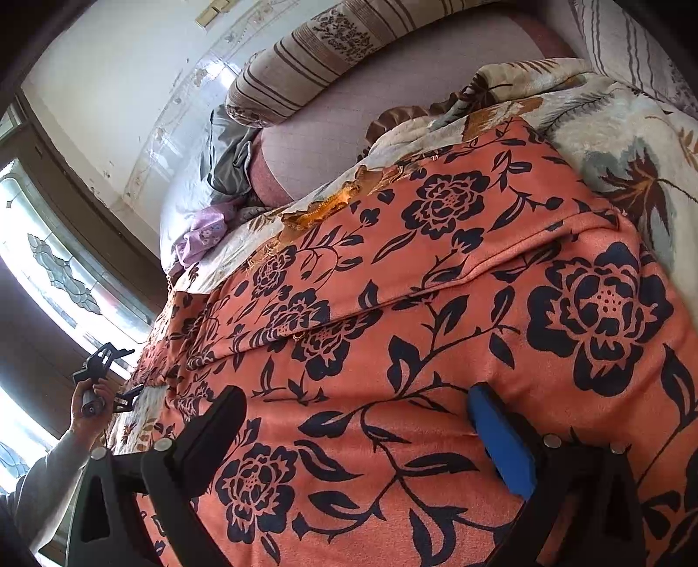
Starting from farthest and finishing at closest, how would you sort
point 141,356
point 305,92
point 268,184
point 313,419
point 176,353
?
point 141,356
point 268,184
point 305,92
point 176,353
point 313,419

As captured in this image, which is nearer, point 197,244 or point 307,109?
point 307,109

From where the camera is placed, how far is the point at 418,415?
0.339ft

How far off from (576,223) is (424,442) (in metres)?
0.129

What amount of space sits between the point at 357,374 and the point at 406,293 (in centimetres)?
5.4

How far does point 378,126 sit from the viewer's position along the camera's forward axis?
0.391 metres

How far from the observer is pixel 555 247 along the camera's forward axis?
0.106 meters

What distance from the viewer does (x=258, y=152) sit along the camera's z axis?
0.521 m

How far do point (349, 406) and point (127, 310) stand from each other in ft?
4.249

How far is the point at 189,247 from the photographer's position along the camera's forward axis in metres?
0.576

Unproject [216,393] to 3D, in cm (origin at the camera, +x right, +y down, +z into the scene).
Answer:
(-13.3, 8.3, 22.5)

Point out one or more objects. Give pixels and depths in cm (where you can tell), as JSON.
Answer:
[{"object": "striped bolster", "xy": [323, 48]}, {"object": "trousers", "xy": [436, 349], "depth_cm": 12.3}]

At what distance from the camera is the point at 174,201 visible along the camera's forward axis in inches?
29.04

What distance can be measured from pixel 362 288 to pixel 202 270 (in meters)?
0.613

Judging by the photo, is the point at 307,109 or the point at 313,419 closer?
the point at 313,419

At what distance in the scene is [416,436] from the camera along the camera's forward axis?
9.7 cm

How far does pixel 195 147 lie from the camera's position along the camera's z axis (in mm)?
640

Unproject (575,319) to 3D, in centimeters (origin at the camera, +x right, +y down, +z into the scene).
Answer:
(9.1, 0.5, 8.2)
